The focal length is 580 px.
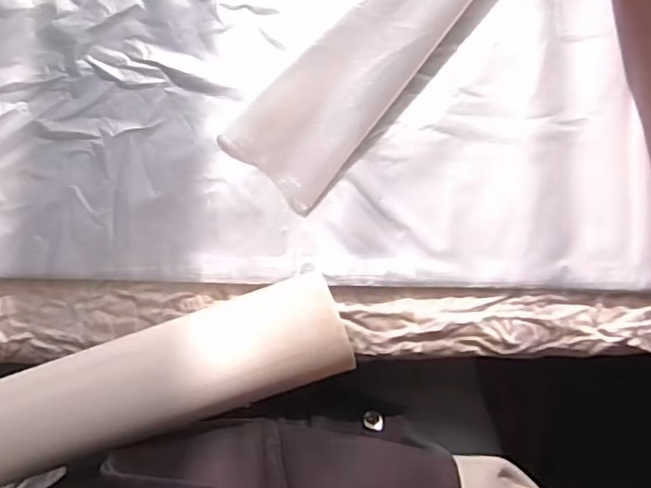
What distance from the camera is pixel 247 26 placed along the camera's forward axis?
29.0 cm

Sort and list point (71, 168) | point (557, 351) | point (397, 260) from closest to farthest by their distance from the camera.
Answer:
point (71, 168) → point (397, 260) → point (557, 351)

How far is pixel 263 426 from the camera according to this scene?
9.47 inches

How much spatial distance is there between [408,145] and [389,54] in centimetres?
4.9

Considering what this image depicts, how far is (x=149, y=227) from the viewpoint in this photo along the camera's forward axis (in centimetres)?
28.1

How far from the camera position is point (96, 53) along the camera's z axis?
10.60 inches

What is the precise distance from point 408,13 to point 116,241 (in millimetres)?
184

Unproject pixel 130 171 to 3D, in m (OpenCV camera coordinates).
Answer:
(-0.097, -0.036, 0.277)

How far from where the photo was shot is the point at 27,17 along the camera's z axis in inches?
10.25

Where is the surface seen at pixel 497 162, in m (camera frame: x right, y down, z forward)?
(0.087, -0.045, 0.324)

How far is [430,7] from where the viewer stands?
29.0 cm

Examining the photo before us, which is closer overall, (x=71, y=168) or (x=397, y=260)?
(x=71, y=168)

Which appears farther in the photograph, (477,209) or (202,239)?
(477,209)

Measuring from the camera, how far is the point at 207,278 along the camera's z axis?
0.945 ft

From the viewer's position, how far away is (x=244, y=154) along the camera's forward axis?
288 millimetres

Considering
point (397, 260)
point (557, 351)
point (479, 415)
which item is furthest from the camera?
point (479, 415)

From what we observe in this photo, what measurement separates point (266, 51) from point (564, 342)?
216mm

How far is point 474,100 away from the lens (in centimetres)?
31.7

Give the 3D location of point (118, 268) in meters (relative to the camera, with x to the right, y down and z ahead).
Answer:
(-0.102, 0.012, 0.279)

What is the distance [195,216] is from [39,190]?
0.078 metres

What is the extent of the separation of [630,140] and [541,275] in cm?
8.7

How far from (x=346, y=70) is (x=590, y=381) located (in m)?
0.319

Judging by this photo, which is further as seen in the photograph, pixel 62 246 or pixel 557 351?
pixel 557 351
